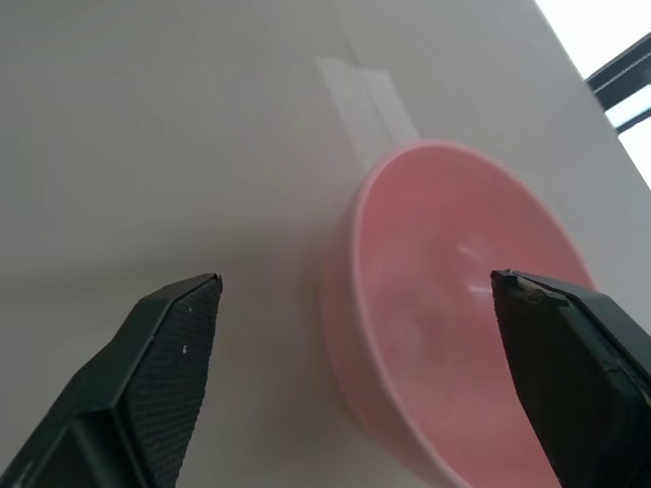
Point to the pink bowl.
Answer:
(458, 316)

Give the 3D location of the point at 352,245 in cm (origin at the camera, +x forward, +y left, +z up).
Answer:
(13.0, -1.0, -0.1)

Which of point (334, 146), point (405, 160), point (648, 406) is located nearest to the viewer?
point (648, 406)

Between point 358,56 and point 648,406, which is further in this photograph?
point 358,56

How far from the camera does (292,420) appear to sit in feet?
0.496

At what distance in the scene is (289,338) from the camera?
169 mm

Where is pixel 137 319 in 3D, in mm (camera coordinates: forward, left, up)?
(71, 32, -14)

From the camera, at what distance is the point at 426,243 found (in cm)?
19.9

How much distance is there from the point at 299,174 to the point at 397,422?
13.4 centimetres

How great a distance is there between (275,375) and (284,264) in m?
0.050

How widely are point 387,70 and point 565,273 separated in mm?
189

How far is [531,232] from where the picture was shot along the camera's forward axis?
208 millimetres

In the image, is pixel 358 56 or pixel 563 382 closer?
pixel 563 382

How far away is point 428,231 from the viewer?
198 millimetres

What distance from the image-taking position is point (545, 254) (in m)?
0.207

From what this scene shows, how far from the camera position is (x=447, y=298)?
200 millimetres

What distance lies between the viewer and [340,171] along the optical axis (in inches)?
9.00

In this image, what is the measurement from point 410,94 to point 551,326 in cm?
26.4
